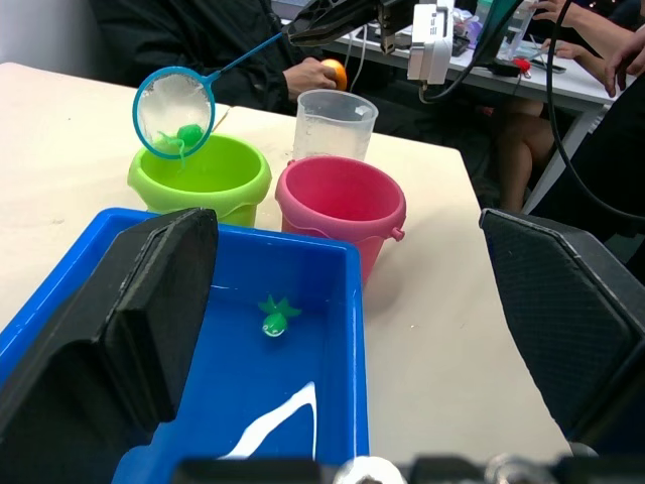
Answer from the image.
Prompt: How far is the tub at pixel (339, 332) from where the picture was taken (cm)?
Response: 26.0

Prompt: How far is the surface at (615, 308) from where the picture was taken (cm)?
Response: 5.9

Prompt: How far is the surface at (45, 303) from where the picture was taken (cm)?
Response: 21.6

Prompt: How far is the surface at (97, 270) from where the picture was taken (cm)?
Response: 6.3

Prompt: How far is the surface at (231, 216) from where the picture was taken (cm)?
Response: 31.4

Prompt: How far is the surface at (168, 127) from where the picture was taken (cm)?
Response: 33.2

